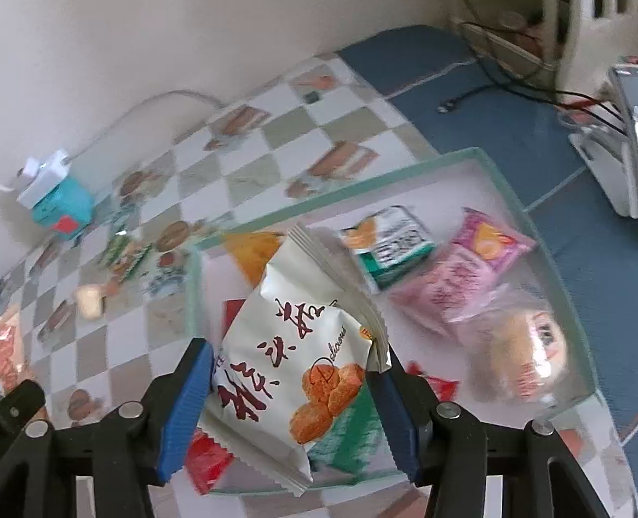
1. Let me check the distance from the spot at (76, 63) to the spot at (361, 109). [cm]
40.3 cm
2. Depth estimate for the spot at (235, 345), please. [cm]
10.6 cm
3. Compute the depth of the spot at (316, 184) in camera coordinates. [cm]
34.4 cm
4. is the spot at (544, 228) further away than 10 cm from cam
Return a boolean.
true
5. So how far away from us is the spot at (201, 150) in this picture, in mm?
442 mm
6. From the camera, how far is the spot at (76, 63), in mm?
320 mm
